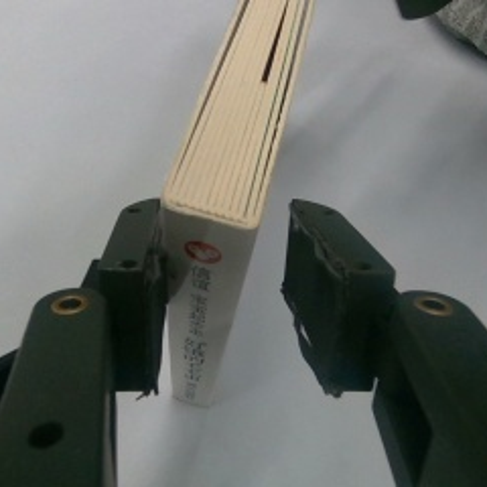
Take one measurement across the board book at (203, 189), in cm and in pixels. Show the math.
Real size ≈ 1.9 cm
Opposite edges: (167, 181), (264, 205)
Size in pixels = √((264 − 167)² + (205 − 181)²) = 100 px
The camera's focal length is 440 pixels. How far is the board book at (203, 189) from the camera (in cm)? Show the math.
Distance from the camera = focal length × real size ÷ size in pixels = 440 × 1.9 ÷ 100 = 8.4 cm
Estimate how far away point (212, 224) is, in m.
0.083
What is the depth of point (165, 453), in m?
0.167
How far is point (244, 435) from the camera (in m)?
0.171
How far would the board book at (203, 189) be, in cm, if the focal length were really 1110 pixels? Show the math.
Distance from the camera = focal length × real size ÷ size in pixels = 1110 × 1.9 ÷ 100 = 21.1 cm
